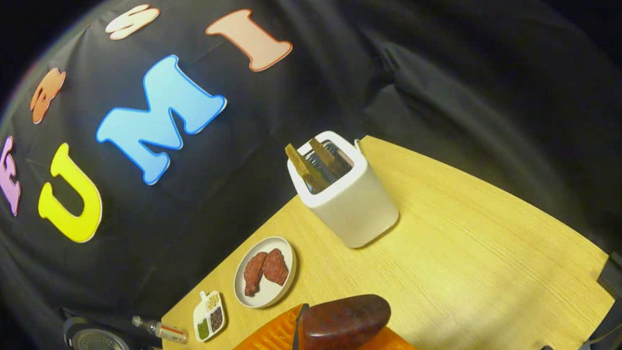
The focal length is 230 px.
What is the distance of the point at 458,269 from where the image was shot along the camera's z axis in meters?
0.26

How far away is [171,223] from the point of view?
2.137 ft

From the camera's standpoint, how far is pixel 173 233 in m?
0.66

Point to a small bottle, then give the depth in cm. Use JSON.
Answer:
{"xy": [162, 331], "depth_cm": 42.2}

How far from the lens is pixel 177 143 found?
0.61 m

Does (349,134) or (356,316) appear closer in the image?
(356,316)

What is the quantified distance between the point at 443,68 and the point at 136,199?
109.3 cm

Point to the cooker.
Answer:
(105,348)

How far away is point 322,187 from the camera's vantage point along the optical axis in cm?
33.5

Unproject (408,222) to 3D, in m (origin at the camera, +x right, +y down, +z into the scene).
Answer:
(0.176, 0.092, 0.378)

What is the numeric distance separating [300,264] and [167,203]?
494 mm

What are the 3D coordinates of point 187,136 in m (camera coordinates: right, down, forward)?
(-0.374, -0.147, 0.622)

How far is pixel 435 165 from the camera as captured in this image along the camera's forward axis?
439 mm

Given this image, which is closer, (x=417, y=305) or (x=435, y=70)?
(x=417, y=305)

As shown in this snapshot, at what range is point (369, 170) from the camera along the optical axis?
327 millimetres

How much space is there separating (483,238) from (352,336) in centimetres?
32.4

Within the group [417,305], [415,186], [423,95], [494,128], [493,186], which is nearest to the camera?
[417,305]

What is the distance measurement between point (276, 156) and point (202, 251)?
0.46 metres

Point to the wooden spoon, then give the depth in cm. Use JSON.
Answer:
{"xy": [343, 327], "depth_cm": 6.3}

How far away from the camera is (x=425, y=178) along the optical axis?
430 mm

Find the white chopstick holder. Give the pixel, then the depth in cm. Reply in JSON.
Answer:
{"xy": [343, 193], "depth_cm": 32.1}
